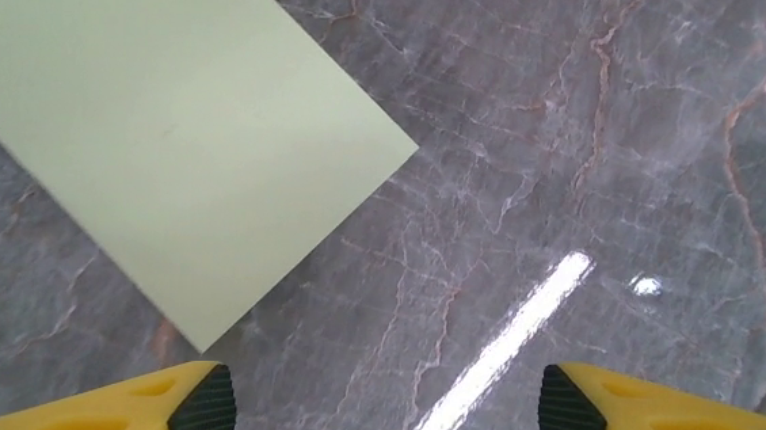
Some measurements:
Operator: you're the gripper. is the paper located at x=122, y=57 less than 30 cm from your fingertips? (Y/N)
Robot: Y
